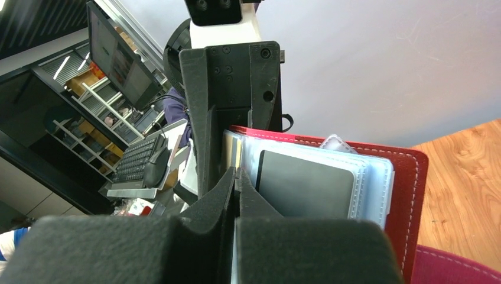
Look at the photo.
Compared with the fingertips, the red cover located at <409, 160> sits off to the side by 2.6 inches right.
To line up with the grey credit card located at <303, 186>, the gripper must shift right.
